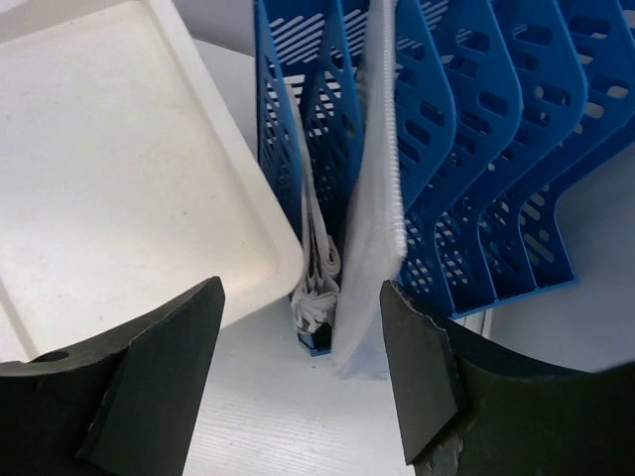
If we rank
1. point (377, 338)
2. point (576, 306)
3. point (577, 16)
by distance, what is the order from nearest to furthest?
point (377, 338)
point (577, 16)
point (576, 306)

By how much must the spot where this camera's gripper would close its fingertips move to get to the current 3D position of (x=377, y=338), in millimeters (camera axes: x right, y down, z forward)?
(40, 37, 71)

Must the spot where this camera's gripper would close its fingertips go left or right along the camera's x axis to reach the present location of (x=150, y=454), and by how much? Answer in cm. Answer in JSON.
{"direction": "left", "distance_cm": 3.1}

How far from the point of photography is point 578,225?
1.549 feet

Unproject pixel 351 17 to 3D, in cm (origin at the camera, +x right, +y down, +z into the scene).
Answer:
(2.3, -15.6, 26.6)

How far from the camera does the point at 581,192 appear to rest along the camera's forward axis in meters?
0.483

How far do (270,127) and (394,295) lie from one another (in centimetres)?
25.7

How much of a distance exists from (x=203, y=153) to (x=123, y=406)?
239mm

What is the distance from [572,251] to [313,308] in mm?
378

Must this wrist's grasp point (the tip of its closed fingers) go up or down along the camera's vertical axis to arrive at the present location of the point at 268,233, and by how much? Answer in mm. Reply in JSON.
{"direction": "up", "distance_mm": 23}

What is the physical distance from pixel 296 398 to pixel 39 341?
32.1 centimetres

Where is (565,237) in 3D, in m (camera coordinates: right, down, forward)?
(0.314, -0.008, 0.489)

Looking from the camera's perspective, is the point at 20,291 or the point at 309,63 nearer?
the point at 20,291

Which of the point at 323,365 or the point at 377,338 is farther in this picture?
the point at 323,365

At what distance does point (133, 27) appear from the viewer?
0.293 meters

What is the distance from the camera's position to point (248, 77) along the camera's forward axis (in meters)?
0.553

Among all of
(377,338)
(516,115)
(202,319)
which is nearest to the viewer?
(202,319)

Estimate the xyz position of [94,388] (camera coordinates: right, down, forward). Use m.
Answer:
(-0.037, 0.024, 0.063)

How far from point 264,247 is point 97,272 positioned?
11.4 cm

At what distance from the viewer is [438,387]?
0.082 m

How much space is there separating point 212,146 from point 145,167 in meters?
0.050

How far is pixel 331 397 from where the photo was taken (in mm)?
502

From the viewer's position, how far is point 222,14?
0.516 metres

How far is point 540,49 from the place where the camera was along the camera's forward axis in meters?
0.294

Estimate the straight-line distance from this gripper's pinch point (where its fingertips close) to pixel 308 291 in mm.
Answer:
123

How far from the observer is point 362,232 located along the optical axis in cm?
20.8
